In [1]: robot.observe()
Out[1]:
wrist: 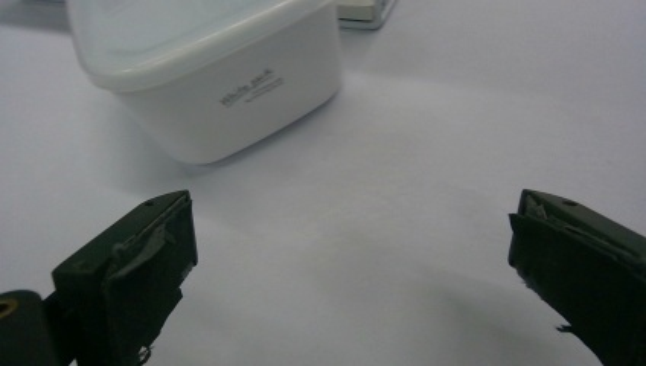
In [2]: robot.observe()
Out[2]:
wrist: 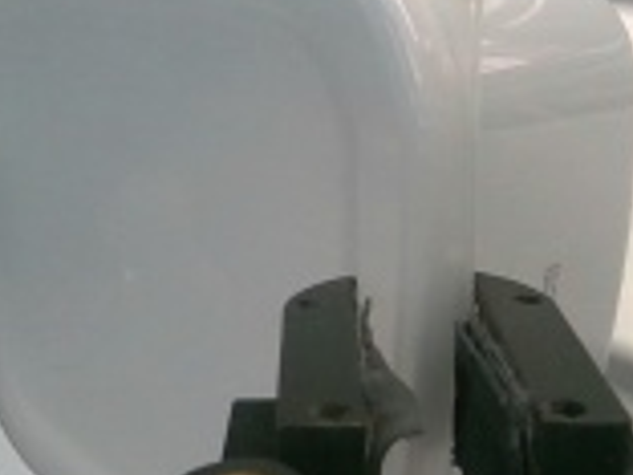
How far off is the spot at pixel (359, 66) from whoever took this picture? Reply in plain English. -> The spot at pixel (359, 66) sits about 10.9 cm away.
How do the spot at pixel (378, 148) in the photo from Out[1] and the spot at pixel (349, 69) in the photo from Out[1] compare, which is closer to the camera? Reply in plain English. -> That would be the spot at pixel (378, 148) in the photo from Out[1].
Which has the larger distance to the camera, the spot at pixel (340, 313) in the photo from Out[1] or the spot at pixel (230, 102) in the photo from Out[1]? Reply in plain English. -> The spot at pixel (230, 102) in the photo from Out[1] is further.
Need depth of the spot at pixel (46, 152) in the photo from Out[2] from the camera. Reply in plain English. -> About 18.2 cm.
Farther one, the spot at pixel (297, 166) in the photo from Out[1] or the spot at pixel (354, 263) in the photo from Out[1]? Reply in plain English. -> The spot at pixel (297, 166) in the photo from Out[1], I'd say.
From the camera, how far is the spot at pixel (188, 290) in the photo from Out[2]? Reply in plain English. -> It's roughly 16.5 cm from the lens.
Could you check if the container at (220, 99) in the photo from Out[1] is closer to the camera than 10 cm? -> no
